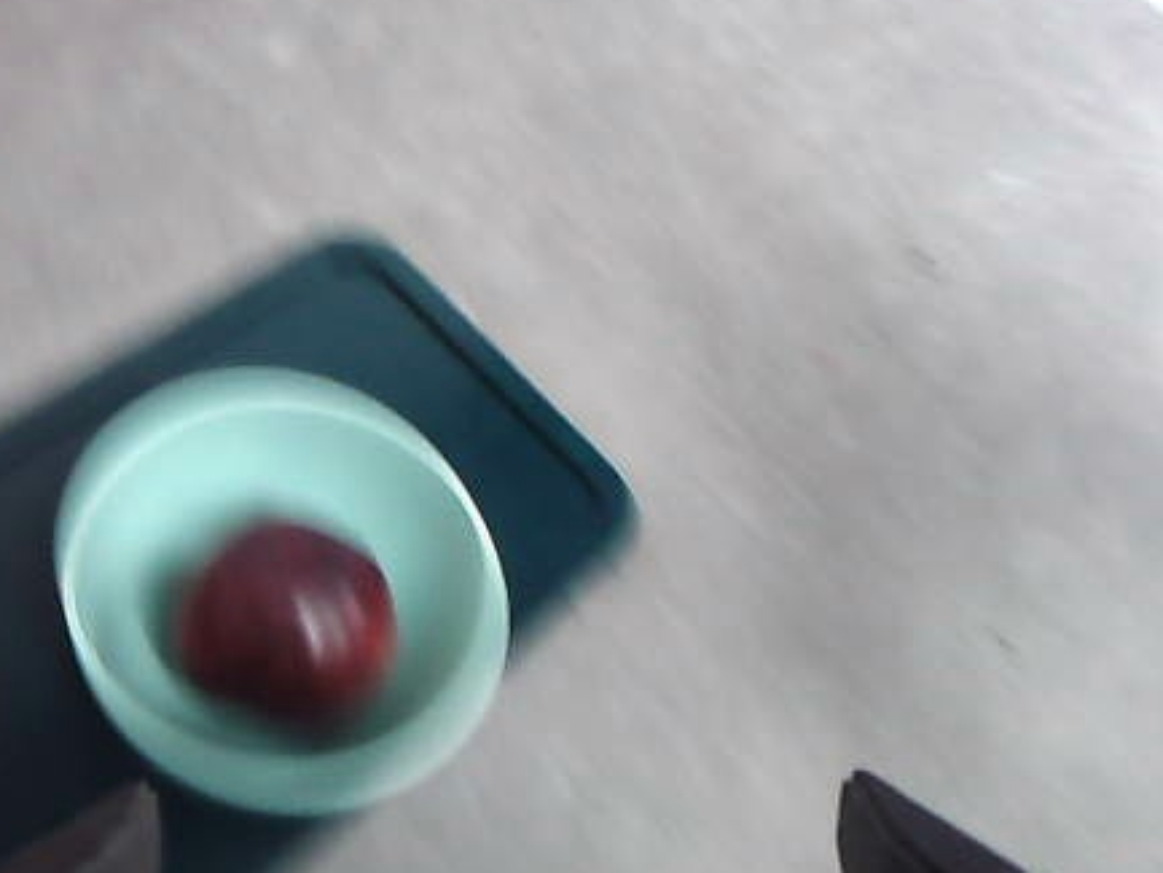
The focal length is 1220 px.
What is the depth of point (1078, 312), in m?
0.60
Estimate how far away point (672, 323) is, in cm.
50.9
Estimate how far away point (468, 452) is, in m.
0.44
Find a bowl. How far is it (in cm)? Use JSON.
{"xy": [178, 479], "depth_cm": 36.5}
